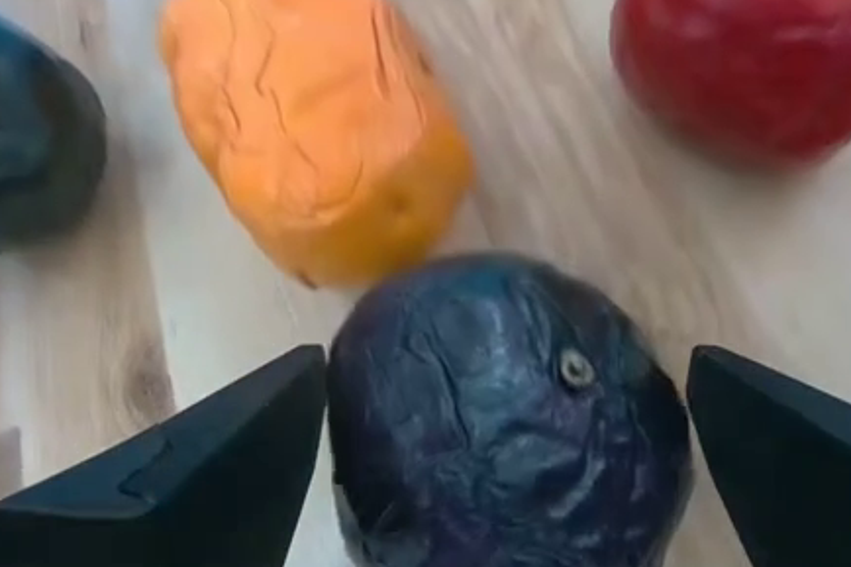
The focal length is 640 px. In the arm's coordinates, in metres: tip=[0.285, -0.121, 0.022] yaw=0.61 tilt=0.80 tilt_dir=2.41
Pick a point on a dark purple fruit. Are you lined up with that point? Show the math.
Dark purple fruit: at (506, 475)
Going straight down, the gripper lands at: (519, 374)
Gap right in the image ≈ 0.000 m
Gap up in the image ≈ -0.018 m
Image right, in the arm's axes = (cos(yaw), sin(yaw)) = (cos(0.61), sin(0.61)) = (0.820, 0.573)
Image up, in the arm's axes = (-sin(yaw), cos(yaw)) = (-0.573, 0.820)
Move = gap right × image right + gap up × image up = 0.000 × (0.820, 0.573) + (-0.018) × (-0.573, 0.820) = (0.010, -0.015) m
Target = tip + move = (0.285, -0.121) + (0.010, -0.015) = (0.295, -0.136) m
Length of the move = √(0.010² + (-0.015)²) = 0.018 m
Lined up (within 0.02 m)? 0.018 < 0.02, so yes
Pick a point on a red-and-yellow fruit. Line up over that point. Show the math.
Red-and-yellow fruit: at (781, 10)
Going straight down, the gripper lands at: (519, 374)
Gap right in the image ≈ 0.048 m
Gap up in the image ≈ 0.051 m
Image right, in the arm's axes = (cos(yaw), sin(yaw)) = (cos(0.61), sin(0.61)) = (0.820, 0.573)
Image up, in the arm's axes = (-sin(yaw), cos(yaw)) = (-0.573, 0.820)
Move = gap right × image right + gap up × image up = 0.048 × (0.820, 0.573) + 0.051 × (-0.573, 0.820) = (0.010, 0.069) m
Target = tip + move = (0.285, -0.121) + (0.010, 0.069) = (0.295, -0.052) m
Length of the move = √(0.010² + 0.069²) = 0.070 m
Lined up before moving (within 0.02 m)? 0.070 ≥ 0.02, so no
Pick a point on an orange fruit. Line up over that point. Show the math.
Orange fruit: at (310, 101)
Going straight down, the gripper lands at: (519, 374)
Gap right in the image ≈ -0.036 m
Gap up in the image ≈ 0.050 m
Image right, in the arm's axes = (cos(yaw), sin(yaw)) = (cos(0.61), sin(0.61)) = (0.820, 0.573)
Image up, in the arm's axes = (-sin(yaw), cos(yaw)) = (-0.573, 0.820)
Move = gap right × image right + gap up × image up = -0.036 × (0.820, 0.573) + 0.050 × (-0.573, 0.820) = (-0.058, 0.020) m
Target = tip + move = (0.285, -0.121) + (-0.058, 0.020) = (0.227, -0.101) m
Length of the move = √((-0.058)² + 0.020²) = 0.061 m
Lined up before moving (within 0.02 m)? 0.061 ≥ 0.02, so no
